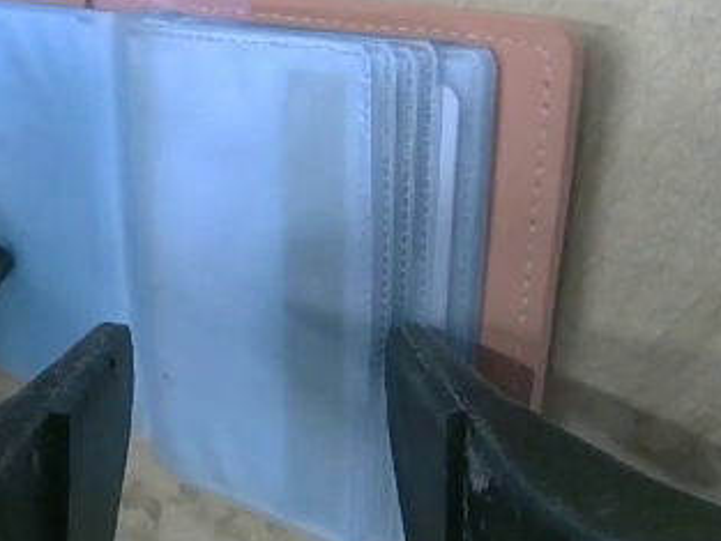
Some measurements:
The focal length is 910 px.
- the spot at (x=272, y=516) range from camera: 0.18 metres
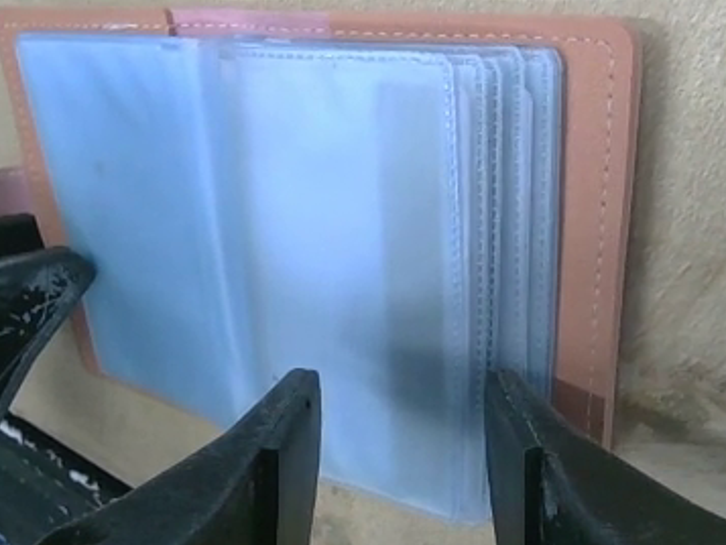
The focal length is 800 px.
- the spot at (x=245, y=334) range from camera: 0.19 metres
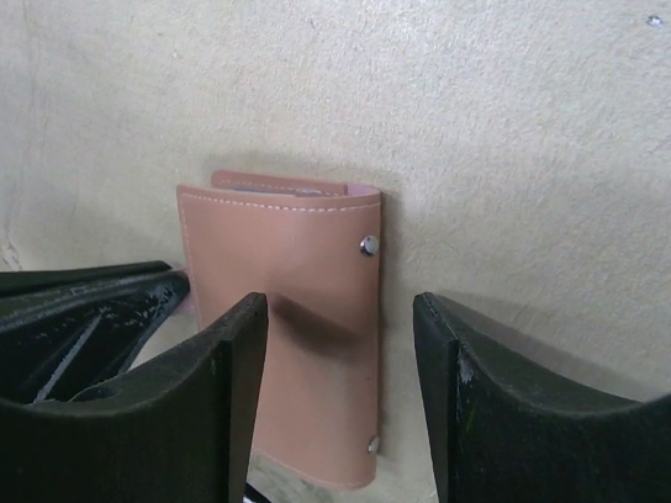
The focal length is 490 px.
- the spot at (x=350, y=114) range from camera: 0.15 metres
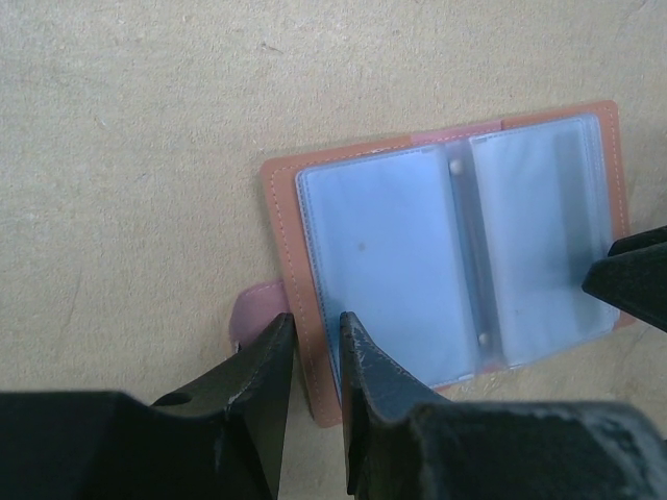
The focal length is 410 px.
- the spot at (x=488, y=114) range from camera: 0.17 metres
